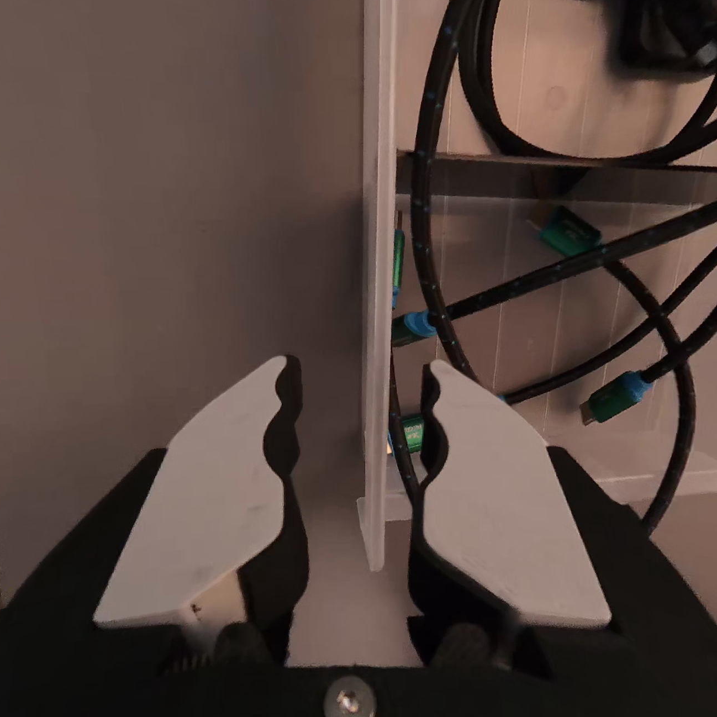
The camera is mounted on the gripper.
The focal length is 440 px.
From the viewpoint of this photo, the spot at pixel x=103, y=628 is 59 mm away.
Measured from the camera, the spot at pixel x=243, y=480 is 83 mm away.
The estimated depth of the spot at pixel x=457, y=430 from the camera is 95 mm.
The spot at pixel x=42, y=2 is at a depth of 189 mm.
